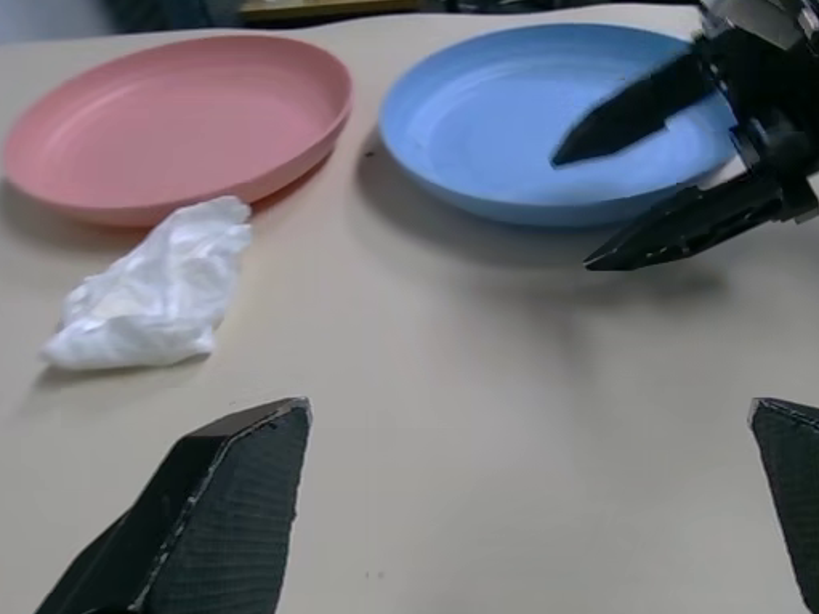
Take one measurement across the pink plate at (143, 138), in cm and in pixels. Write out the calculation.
Actual span ≈ 18.4 cm
Opposite edges: (5, 171), (351, 89)
Span in pixels = √((351 − 5)² + (171 − 89)²) = 356 px
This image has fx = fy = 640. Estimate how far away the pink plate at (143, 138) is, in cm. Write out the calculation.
Distance = focal length × actual span ÷ span in pixels = 640 × 18.4 ÷ 356 = 33.1 cm
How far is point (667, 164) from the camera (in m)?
0.308
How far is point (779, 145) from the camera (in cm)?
21.8
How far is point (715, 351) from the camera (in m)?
0.236
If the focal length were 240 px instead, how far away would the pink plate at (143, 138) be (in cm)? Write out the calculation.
Distance = focal length × actual span ÷ span in pixels = 240 × 18.4 ÷ 356 = 12.4 cm
